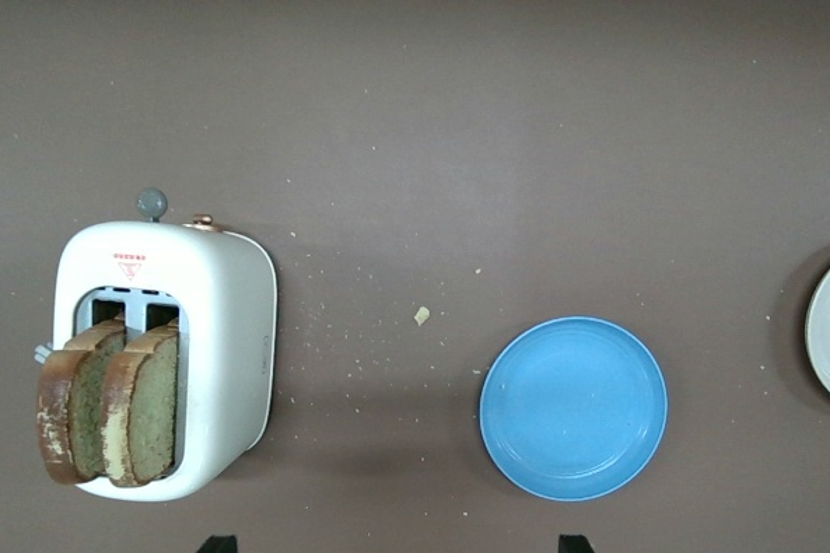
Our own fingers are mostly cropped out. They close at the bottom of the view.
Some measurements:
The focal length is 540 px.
Q: In the wrist view, how should the gripper be shifted to sit in line with the bread at column 70, row 384? I need it in centimetres. Number only. Count right and up as positive.
A: -23.0, 1.8
Q: How far do I shift left or right to line up with the blue plate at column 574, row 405? I need it in centimetres. Number only. Positive means right.
A: 16.0
Q: Forward distance along the gripper's axis, fingertips to the bread at column 70, row 384? I need it in centimetres. Number only.
A: 19.2
Q: How much further along its pointing direction must the tool tip go to reach the level of the blue plate? I need it in centimetres. Number only.
A: 41.8
